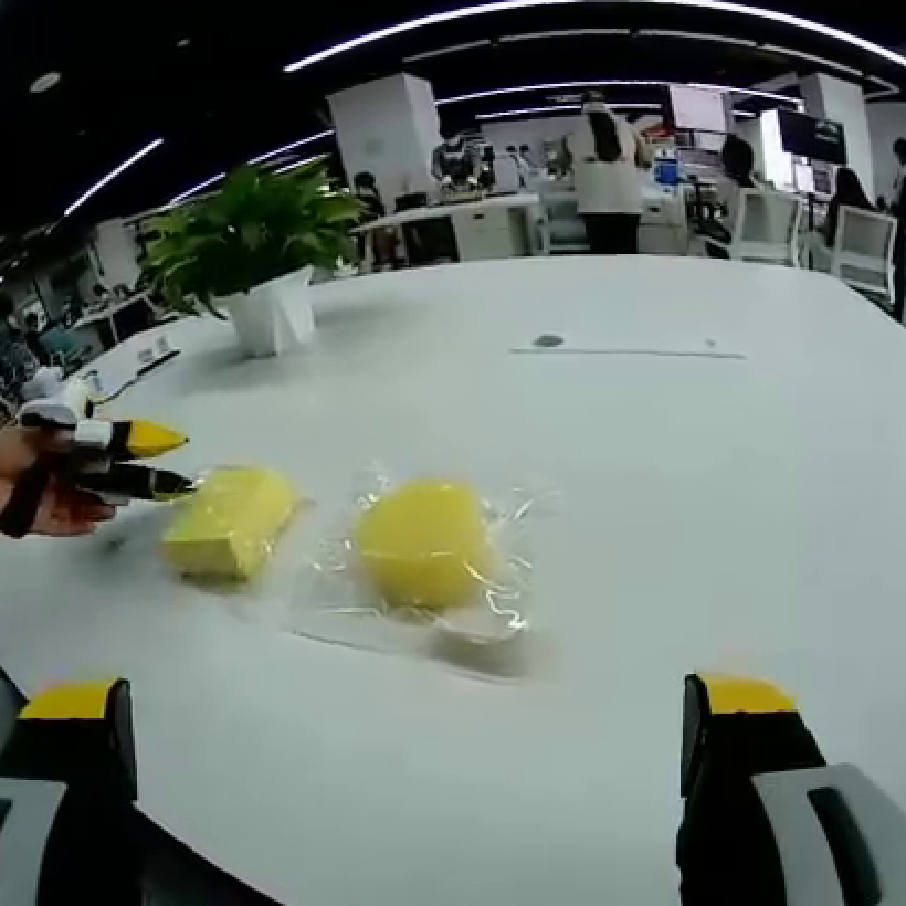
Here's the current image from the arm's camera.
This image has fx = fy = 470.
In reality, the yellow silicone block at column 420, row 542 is seven centimetres wide.
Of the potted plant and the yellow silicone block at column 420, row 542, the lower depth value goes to the yellow silicone block.
